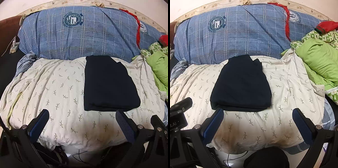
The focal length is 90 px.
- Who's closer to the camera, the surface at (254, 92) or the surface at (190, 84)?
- I'd say the surface at (254, 92).
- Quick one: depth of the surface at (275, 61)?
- 51.9cm.
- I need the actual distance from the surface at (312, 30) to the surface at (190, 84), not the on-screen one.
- ~97.1cm
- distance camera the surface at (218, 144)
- It's roughly 24.1cm from the lens.
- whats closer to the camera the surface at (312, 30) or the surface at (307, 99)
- the surface at (307, 99)
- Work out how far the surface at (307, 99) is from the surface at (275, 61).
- They're about 30.5cm apart.
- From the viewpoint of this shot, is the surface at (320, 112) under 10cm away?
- no
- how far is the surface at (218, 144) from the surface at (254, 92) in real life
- About 24.1cm apart.
